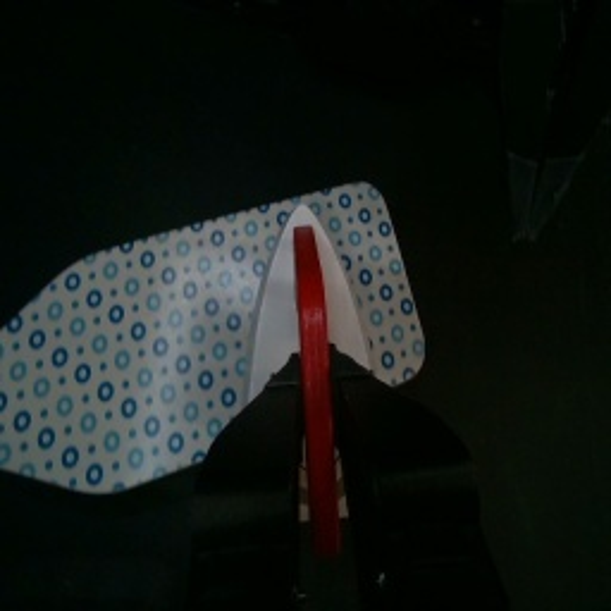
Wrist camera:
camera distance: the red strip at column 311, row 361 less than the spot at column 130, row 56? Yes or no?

Yes.

